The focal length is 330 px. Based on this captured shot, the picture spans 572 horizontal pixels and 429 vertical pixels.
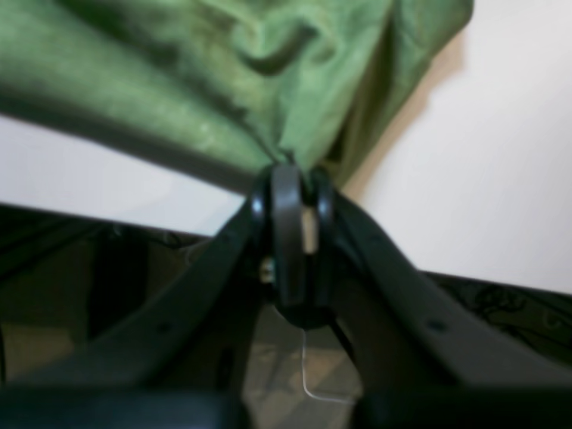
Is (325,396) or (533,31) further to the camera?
(325,396)

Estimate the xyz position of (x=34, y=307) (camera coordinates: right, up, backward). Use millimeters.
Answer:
(-594, -220, -803)

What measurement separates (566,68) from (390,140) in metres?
0.094

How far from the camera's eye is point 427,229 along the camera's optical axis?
14.1cm

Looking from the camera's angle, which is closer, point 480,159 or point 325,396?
point 480,159

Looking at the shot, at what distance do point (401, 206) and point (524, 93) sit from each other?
0.075m

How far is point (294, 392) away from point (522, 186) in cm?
101.0

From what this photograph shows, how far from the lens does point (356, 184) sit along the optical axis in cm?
13.1

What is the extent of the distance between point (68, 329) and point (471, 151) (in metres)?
0.975

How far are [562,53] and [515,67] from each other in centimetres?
2.7

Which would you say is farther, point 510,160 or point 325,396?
point 325,396

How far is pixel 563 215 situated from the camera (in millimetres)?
155

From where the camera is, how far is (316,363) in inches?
38.84

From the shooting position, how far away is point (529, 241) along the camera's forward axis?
15.3 cm

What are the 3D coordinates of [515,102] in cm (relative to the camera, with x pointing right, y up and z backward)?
(10.2, 4.9, -13.8)

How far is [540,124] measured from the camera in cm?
14.3

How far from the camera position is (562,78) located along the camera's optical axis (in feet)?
0.462

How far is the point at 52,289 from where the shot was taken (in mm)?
803

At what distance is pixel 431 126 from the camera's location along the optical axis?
0.436 ft

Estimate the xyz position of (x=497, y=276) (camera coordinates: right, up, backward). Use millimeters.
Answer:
(103, -30, -153)

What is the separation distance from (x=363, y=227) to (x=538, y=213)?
12.2 cm
